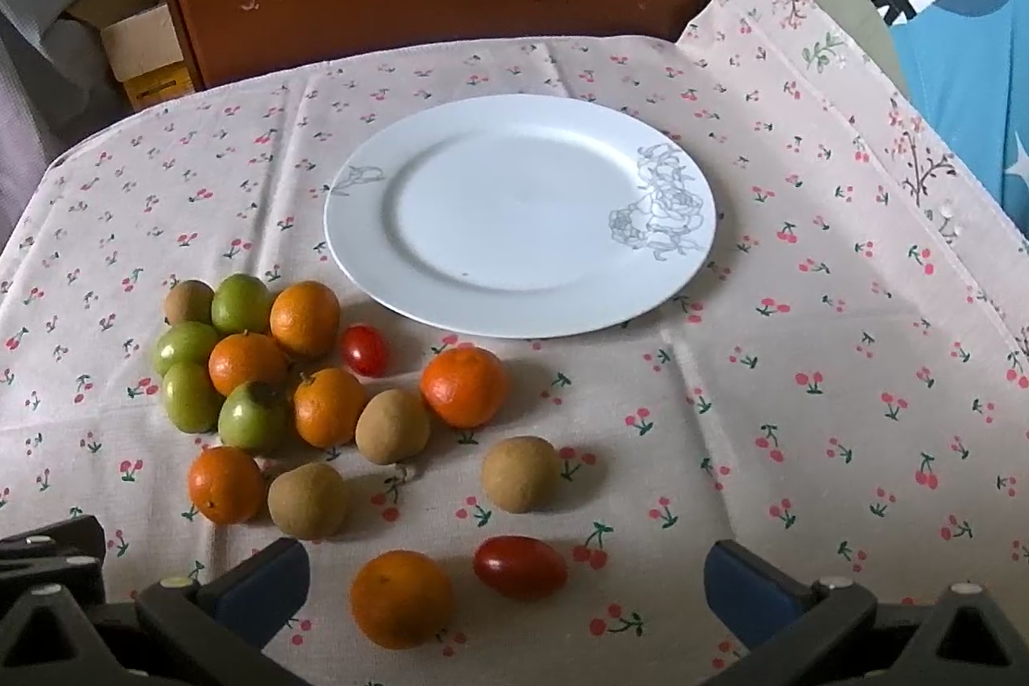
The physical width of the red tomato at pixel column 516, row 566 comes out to 21mm.
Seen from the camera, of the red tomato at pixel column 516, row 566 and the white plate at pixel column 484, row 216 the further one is the white plate.
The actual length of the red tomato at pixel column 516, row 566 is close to 31mm.
